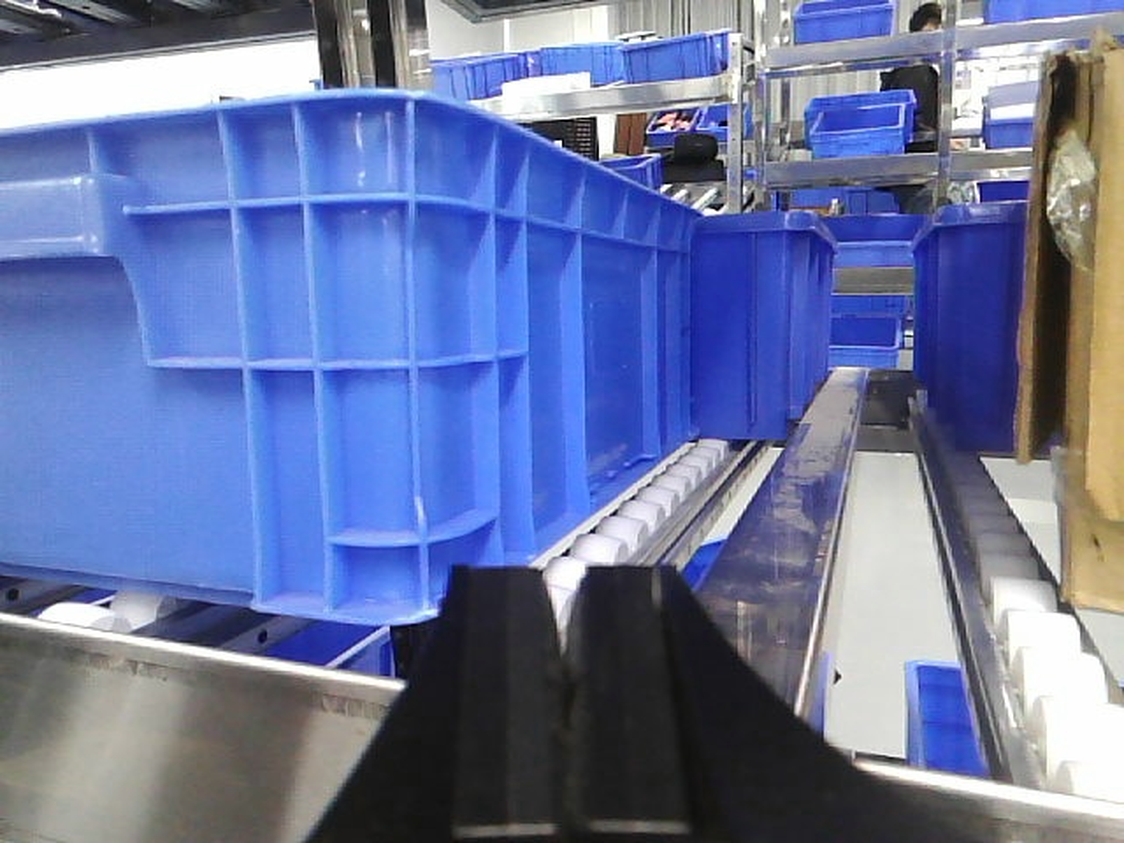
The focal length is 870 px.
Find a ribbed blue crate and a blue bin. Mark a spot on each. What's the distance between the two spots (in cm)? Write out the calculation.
Ribbed blue crate: pixel (322, 360), depth: about 27.3 cm
Blue bin: pixel (970, 253), depth: about 59.7 cm
Gap in the image plane: about 36.4 cm
Depth gap = 59.7 - 27.3 = 32.4 cm
Distance = sqrt(gap in the image plane^2 + depth gap^2) = sqrt(36.4^2 + 32.4^2) = 48.7 cm
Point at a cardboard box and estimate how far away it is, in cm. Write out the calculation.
Location: (1072, 329)
Opposite edges: (1070, 55), (1070, 599)
Apparent span = 599 - 55 = 544 px
Actual span: about 19.6 cm
Distance from the camera = focal length * actual span / apparent span = 870 * 19.6 / 544 = 31.3 cm
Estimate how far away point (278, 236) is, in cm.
27.6
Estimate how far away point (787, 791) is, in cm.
6.8
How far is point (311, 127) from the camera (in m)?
0.263
